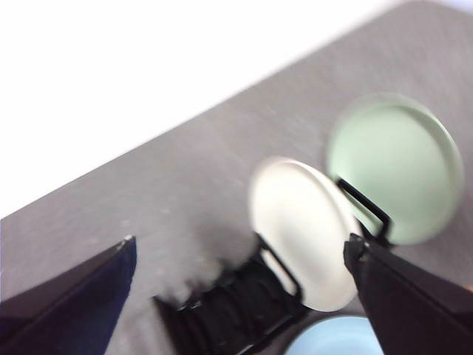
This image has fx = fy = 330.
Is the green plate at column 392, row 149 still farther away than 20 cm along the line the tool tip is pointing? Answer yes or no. yes
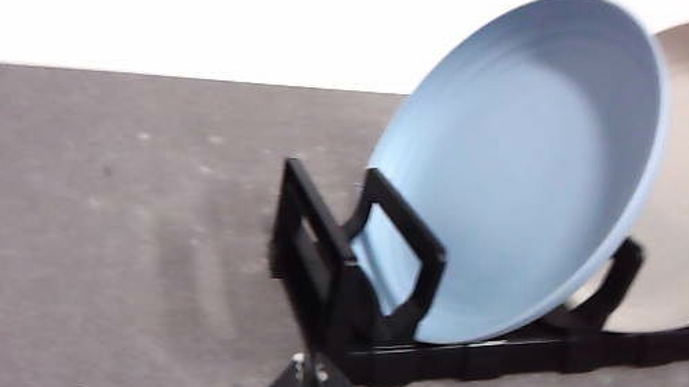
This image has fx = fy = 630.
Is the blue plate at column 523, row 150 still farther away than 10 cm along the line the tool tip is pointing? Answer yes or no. yes
